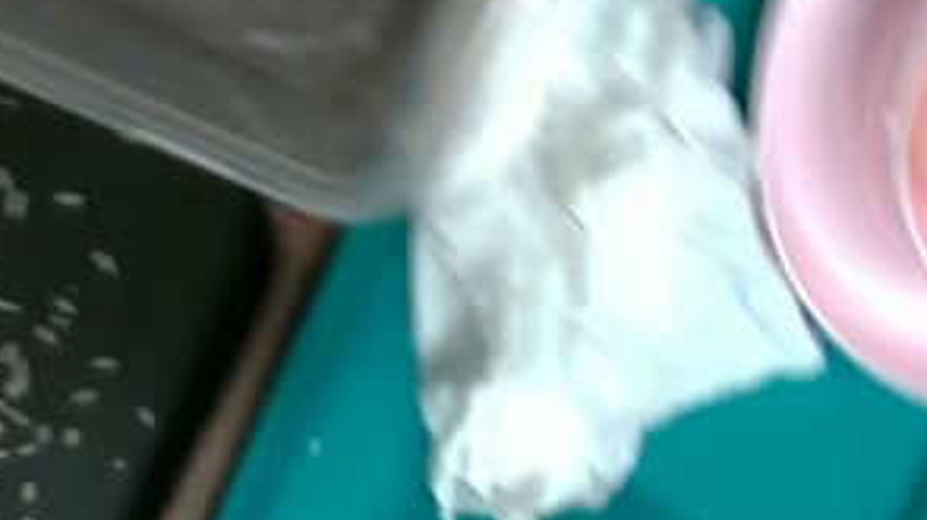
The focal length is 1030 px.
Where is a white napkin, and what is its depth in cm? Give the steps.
Position in the image: (606, 310)
Edge pixels: (413, 257), (752, 160)
Size in pixels = sqrt((752 - 413)^2 + (257 - 160)^2) = 353 px
True size: about 9.6 cm
Depth = focal length * true size / size in pixels = 1030 * 9.6 / 353 = 28.0 cm
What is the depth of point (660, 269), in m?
0.285
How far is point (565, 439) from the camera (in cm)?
29.2
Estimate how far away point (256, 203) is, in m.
0.291
